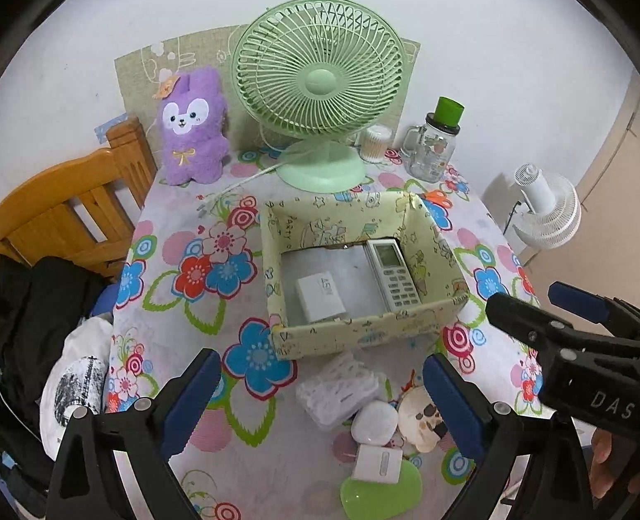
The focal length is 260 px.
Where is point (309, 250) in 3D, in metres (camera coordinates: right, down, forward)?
(-0.015, -0.014, 0.349)

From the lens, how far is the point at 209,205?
1.281 feet

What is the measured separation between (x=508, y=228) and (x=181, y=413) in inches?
37.36

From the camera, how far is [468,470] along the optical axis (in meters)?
0.192

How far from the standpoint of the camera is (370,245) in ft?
1.118

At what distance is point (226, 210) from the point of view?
399 millimetres

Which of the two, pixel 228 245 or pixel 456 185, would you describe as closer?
pixel 228 245

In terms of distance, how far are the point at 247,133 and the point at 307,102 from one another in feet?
0.875

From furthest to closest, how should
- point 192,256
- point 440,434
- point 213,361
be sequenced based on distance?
1. point 192,256
2. point 440,434
3. point 213,361

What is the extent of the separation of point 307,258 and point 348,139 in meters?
0.351

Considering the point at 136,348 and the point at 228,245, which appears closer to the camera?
the point at 136,348

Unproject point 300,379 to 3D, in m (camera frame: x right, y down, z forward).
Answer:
(-0.022, 0.132, 0.259)

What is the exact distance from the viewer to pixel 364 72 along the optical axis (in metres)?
0.230

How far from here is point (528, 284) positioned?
1.213 ft

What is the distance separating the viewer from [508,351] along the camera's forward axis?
0.290m

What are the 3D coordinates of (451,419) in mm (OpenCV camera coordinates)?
(50, 59, 73)

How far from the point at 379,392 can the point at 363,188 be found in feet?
1.145

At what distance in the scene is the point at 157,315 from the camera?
0.283 meters

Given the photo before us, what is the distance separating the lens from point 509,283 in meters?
0.365

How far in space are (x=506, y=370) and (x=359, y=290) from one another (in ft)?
0.846

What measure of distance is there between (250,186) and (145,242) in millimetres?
211

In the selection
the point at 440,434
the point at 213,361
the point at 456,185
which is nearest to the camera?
the point at 213,361

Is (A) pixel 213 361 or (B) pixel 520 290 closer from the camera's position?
(A) pixel 213 361
